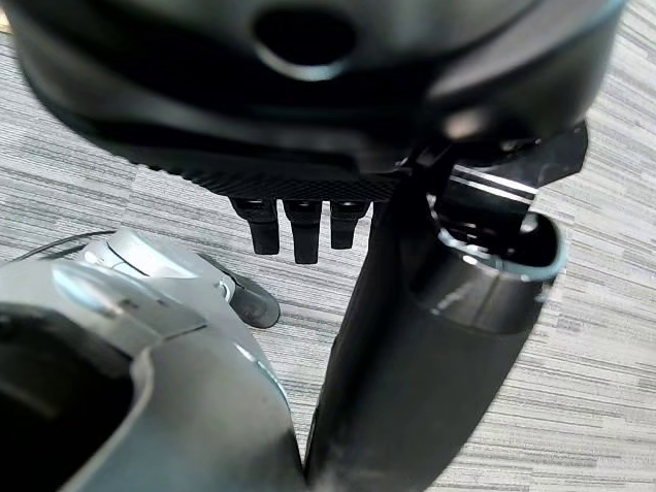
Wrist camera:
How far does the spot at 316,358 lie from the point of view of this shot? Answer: Estimated at 0.619 meters.
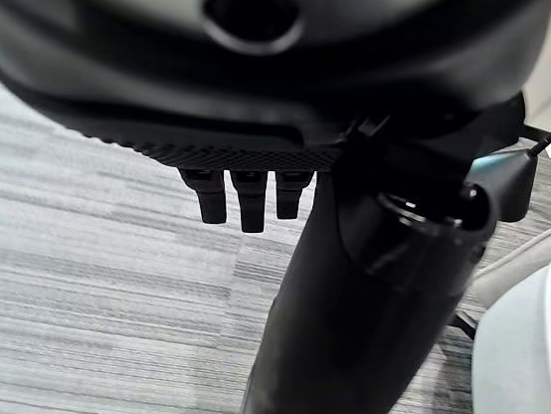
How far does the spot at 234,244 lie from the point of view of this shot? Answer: Estimated at 0.640 meters.
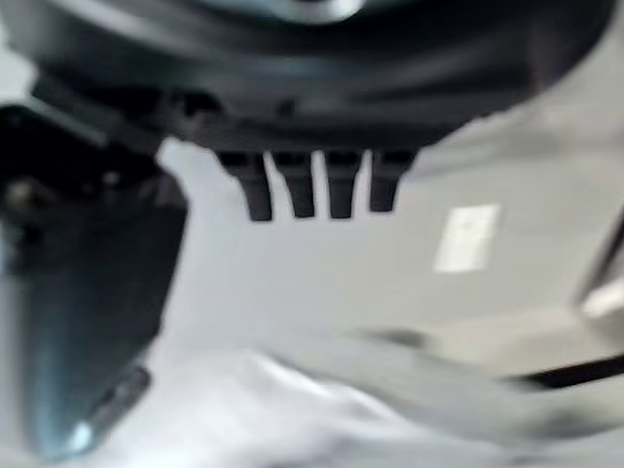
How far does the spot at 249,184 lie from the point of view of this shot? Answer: Estimated at 0.117 meters.
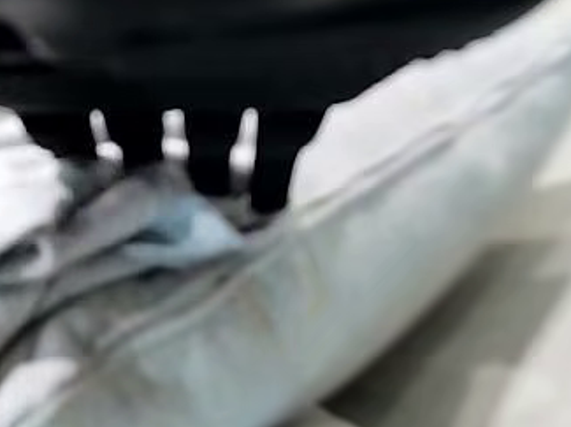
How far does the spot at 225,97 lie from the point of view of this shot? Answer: Estimated at 0.075 meters.
